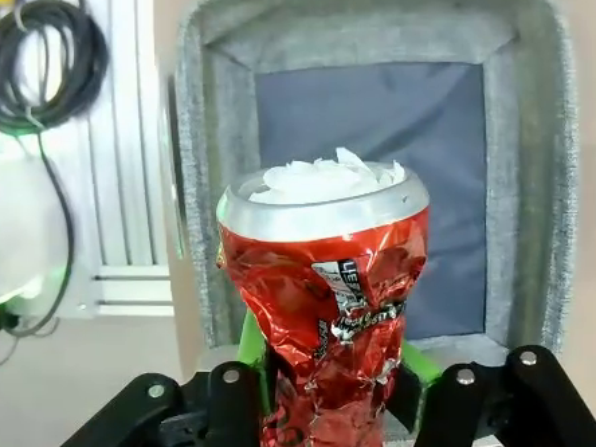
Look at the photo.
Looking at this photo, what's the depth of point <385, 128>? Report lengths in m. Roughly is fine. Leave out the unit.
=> 0.33
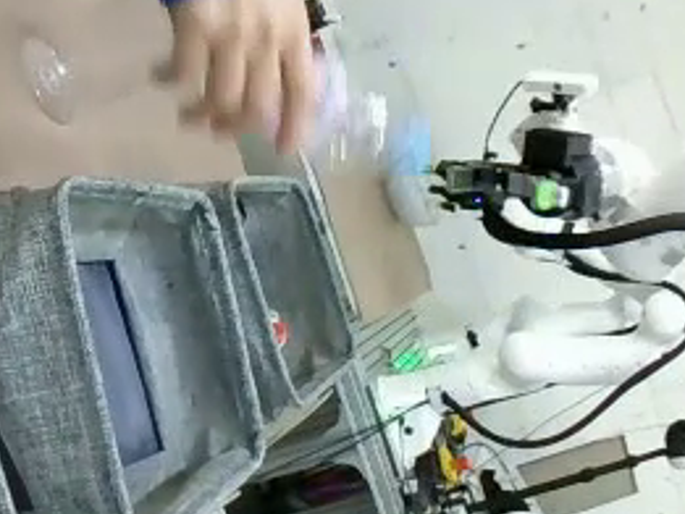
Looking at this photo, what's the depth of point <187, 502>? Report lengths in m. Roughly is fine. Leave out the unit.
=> 0.61
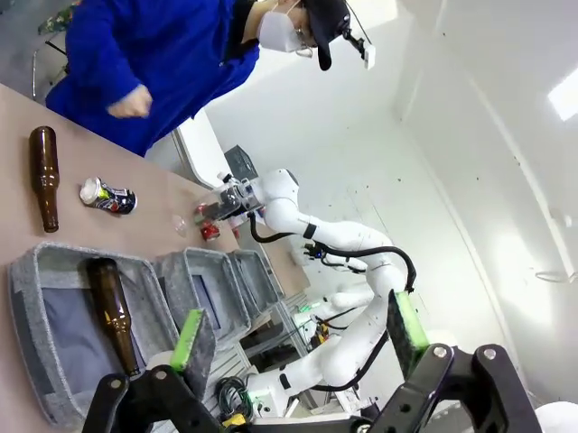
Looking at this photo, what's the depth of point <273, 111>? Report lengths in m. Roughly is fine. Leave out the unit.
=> 2.93
